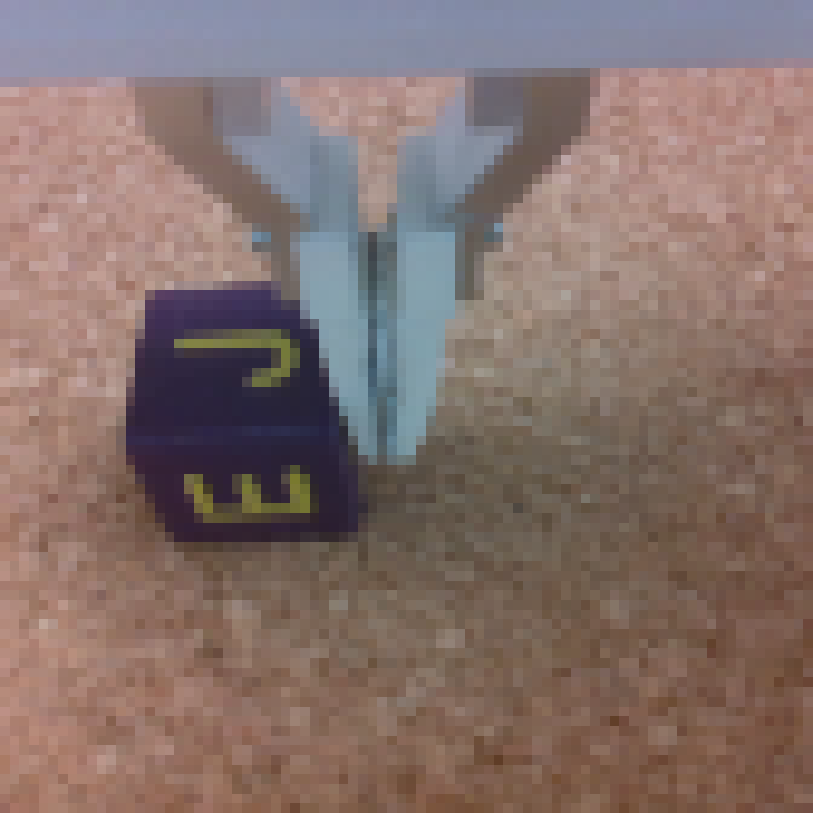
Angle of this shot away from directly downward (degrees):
36 deg
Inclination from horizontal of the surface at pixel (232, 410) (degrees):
14 deg
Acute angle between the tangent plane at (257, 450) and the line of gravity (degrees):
1 deg
